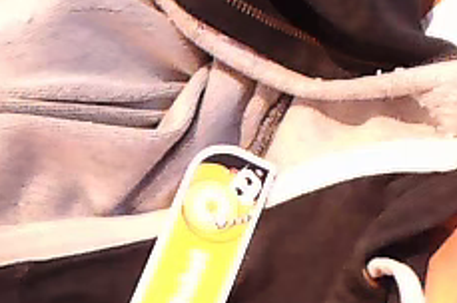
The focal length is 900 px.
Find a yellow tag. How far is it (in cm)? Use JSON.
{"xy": [194, 264], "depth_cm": 38.3}
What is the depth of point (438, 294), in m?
0.360
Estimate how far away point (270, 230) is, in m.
0.397
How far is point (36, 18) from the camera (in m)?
0.358
